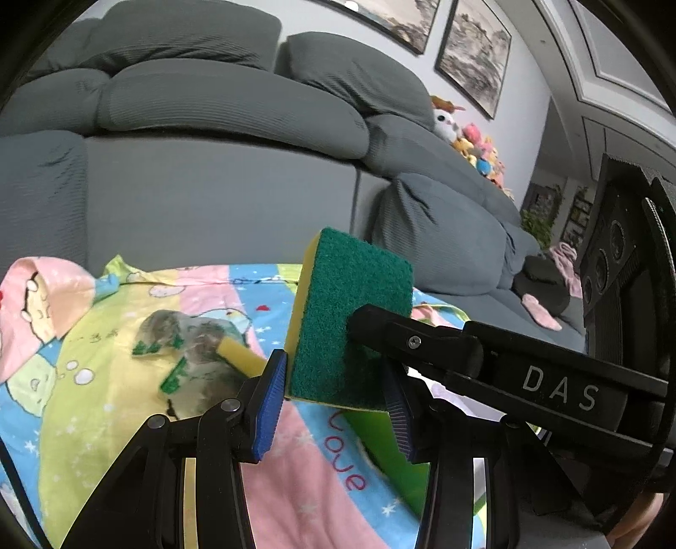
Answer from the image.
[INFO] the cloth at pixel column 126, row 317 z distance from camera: 35 cm
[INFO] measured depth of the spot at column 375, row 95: 65 cm
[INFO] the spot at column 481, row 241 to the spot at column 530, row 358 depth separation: 77 cm
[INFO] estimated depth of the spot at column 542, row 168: 305 cm
